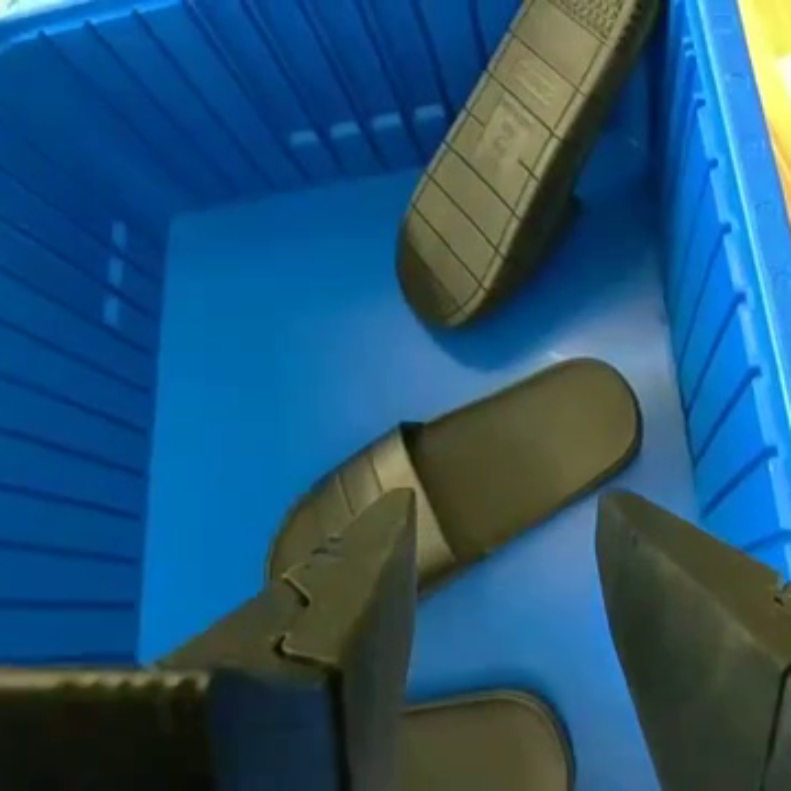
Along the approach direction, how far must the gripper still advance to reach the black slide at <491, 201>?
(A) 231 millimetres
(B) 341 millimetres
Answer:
(B) 341 millimetres
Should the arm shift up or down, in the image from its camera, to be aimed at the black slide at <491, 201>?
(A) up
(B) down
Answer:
(A) up
